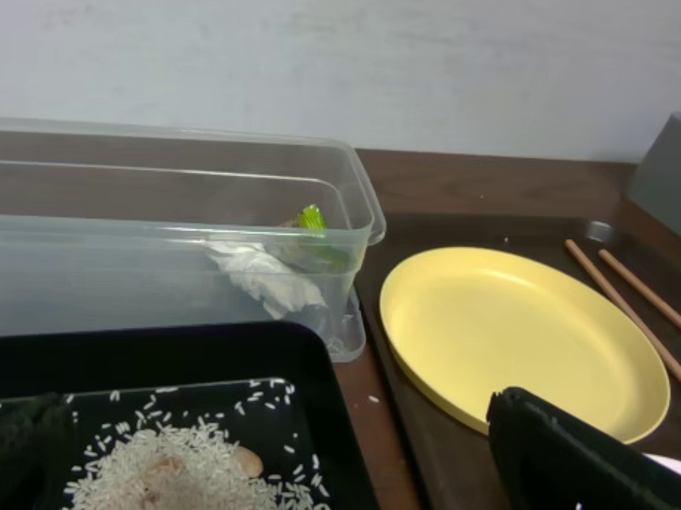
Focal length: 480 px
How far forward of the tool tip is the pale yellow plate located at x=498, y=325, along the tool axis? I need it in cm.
21.9 centimeters or so.
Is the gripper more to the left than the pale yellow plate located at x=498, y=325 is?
Yes
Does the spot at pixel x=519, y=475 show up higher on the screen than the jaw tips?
No.
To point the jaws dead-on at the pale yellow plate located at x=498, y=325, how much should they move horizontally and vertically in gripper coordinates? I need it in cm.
Go 16.0 centimeters to the right and 13.4 centimeters down.
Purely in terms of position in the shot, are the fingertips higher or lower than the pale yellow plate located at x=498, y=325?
The fingertips are lower in the shot.
